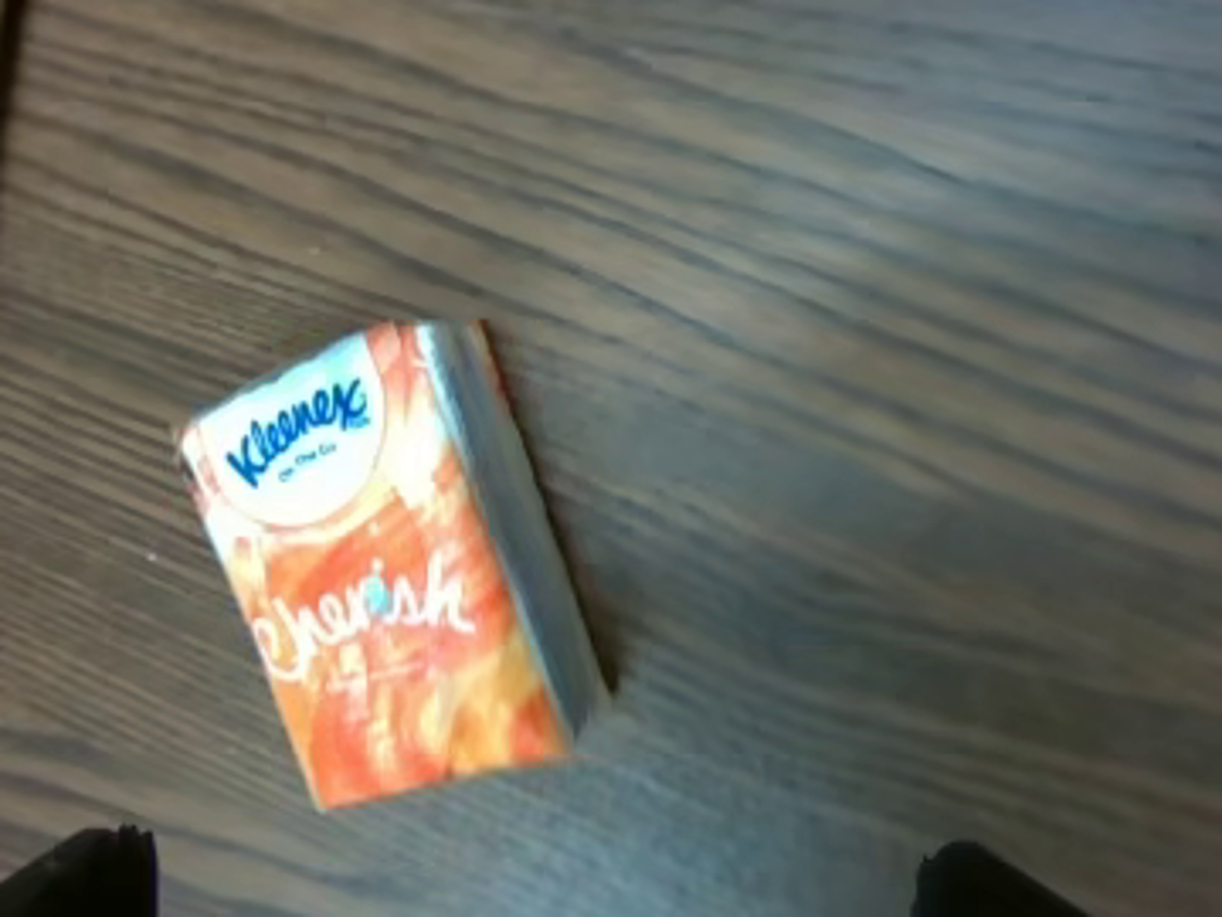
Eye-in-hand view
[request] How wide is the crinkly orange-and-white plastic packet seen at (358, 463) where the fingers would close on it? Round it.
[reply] Approx. 5 cm
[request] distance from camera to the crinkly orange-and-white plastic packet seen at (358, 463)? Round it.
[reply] Approx. 17 cm
